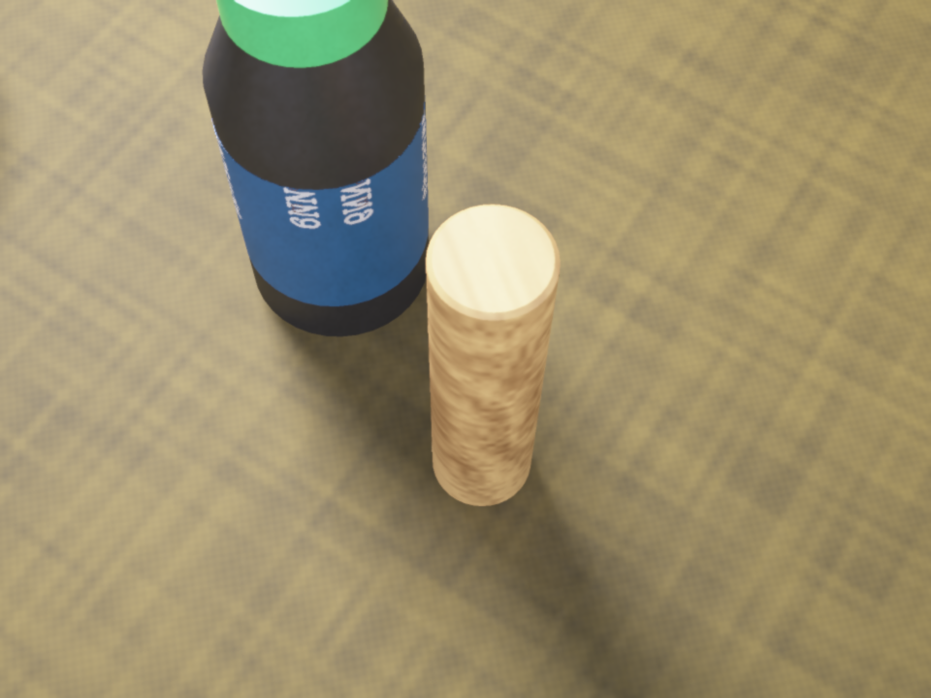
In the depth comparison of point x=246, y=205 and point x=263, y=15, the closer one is point x=263, y=15.
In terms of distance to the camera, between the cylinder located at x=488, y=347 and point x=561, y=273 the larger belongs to point x=561, y=273.
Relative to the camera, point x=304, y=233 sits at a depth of 26.3 cm.
